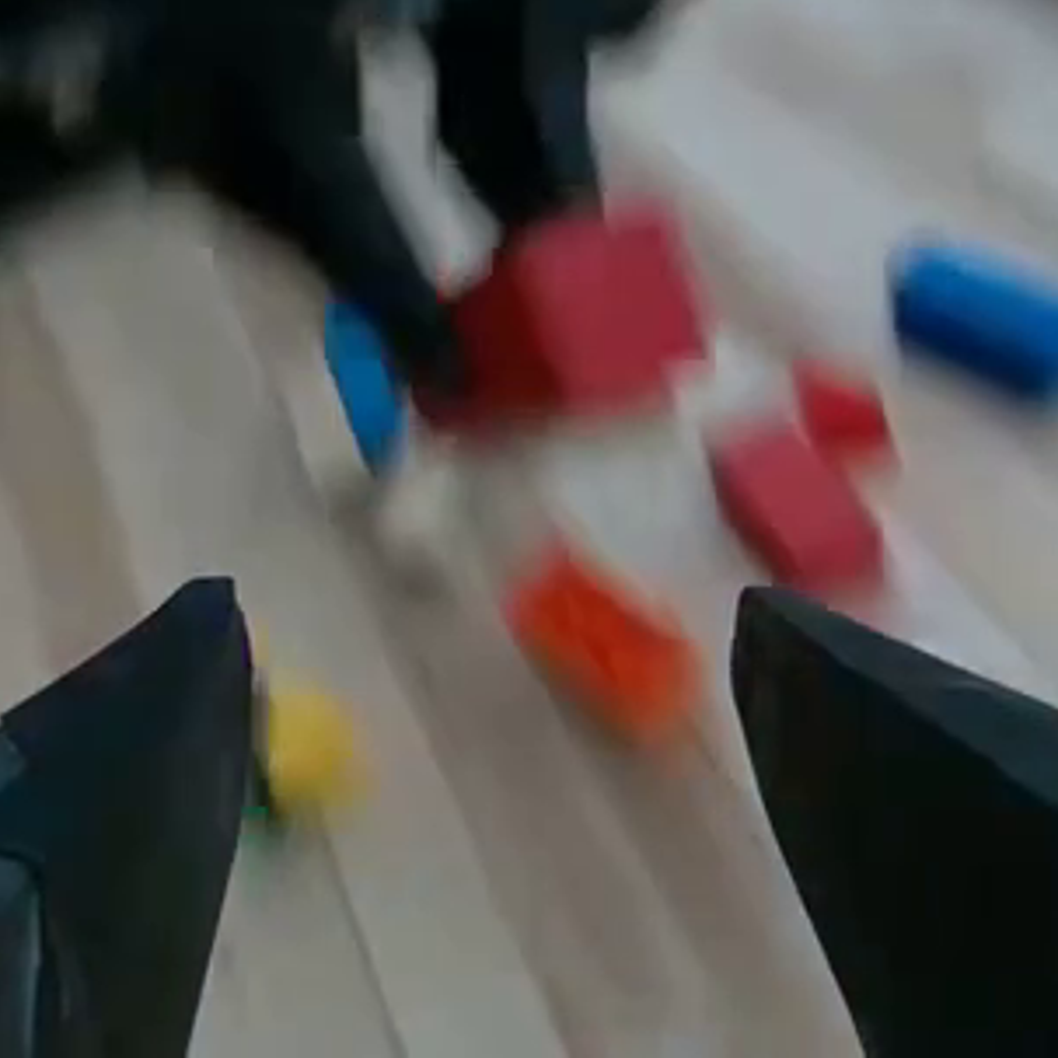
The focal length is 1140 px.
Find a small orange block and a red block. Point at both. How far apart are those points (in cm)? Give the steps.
Small orange block: at (602, 640), depth ~ 36.8 cm
Red block: at (804, 522), depth ~ 35.9 cm
Gap across the image ~ 7.3 cm
Depth gap = 36.8 - 35.9 = 0.9 cm
Total distance = sqrt(gap across the image**2 + depth gap**2) = sqrt(7.3**2 + 0.9**2) = 7.4 cm
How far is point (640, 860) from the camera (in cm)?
34.2
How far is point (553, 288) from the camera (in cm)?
17.9
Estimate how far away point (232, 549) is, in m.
0.477
